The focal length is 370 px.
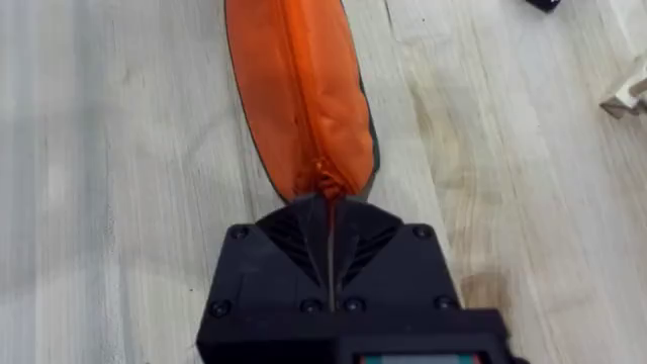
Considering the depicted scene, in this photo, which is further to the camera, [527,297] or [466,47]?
[466,47]

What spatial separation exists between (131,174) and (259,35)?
13.7cm

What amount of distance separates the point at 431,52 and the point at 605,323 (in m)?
0.23

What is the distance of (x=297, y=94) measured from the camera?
8.21 inches

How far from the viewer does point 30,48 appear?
286mm

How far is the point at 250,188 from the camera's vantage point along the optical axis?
26.5 cm

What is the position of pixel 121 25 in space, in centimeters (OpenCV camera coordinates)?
(-16.3, -12.0, 29.2)

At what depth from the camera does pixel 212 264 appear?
25.3cm

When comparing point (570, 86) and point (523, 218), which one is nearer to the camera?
point (523, 218)

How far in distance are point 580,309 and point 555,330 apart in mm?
23

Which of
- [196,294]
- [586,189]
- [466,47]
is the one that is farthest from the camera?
[466,47]

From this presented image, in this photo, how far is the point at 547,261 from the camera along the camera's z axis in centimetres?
25.7

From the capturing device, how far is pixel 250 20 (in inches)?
8.80

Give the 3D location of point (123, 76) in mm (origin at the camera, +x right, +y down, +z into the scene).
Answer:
(-156, -77, 282)

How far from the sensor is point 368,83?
28.5cm

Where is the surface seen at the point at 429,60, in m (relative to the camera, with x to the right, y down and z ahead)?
(0.079, -0.092, 0.291)

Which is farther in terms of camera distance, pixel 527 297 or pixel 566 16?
pixel 566 16

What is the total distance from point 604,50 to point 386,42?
0.574 ft

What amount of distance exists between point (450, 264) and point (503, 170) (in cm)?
8.1

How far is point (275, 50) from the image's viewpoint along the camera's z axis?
0.698ft

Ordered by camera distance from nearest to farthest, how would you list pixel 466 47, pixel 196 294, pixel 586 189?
pixel 196 294 < pixel 586 189 < pixel 466 47

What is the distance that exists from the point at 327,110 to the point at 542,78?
0.19 m

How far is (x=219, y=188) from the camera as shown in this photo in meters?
0.27
